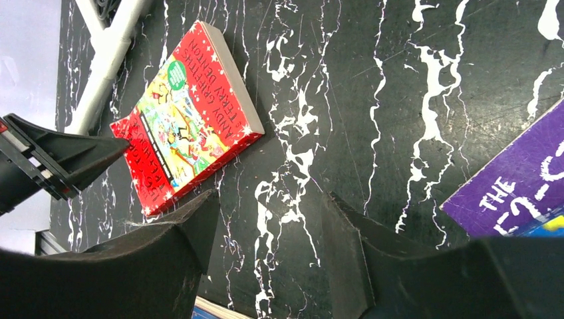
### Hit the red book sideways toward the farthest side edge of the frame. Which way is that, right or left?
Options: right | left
right

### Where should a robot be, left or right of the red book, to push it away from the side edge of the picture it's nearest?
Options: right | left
left

